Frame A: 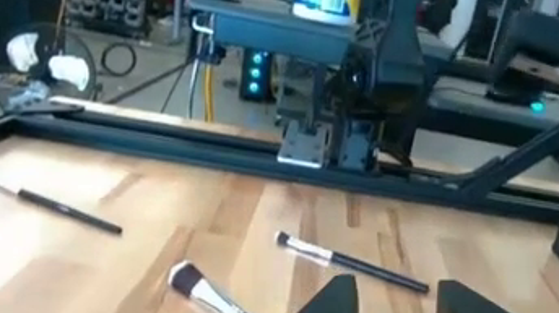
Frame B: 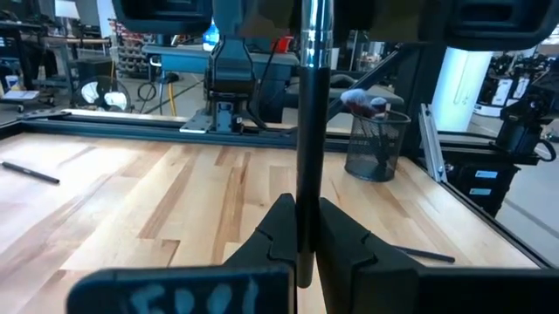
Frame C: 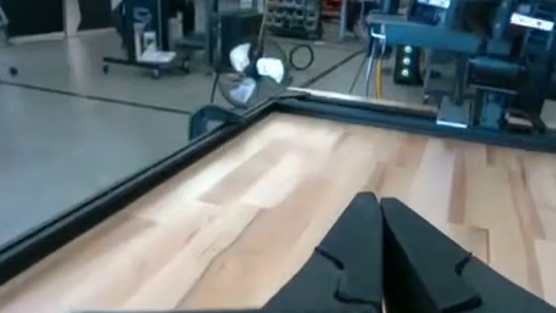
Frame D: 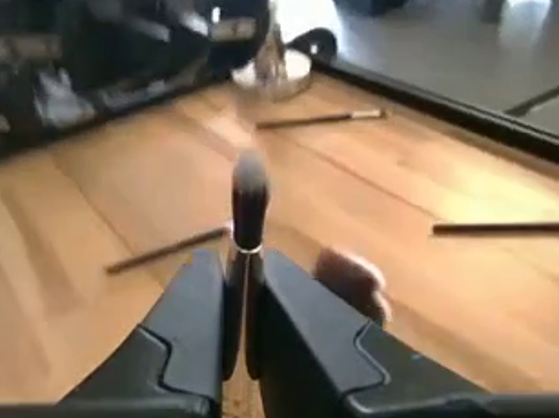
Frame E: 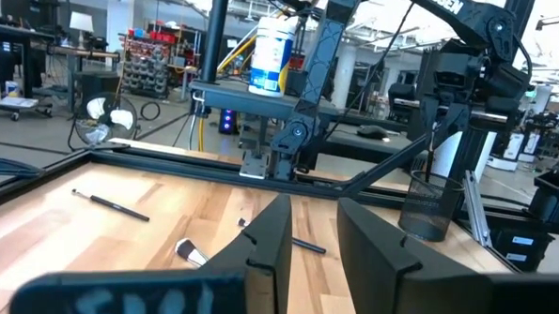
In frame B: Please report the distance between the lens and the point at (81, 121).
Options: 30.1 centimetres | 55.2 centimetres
55.2 centimetres
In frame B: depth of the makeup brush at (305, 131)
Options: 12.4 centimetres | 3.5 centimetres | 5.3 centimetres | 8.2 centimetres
8.2 centimetres
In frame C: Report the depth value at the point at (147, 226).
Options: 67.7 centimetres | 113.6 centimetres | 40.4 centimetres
40.4 centimetres
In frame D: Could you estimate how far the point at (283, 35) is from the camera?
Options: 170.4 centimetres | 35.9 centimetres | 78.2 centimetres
78.2 centimetres
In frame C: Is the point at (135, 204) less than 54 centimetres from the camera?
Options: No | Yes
Yes
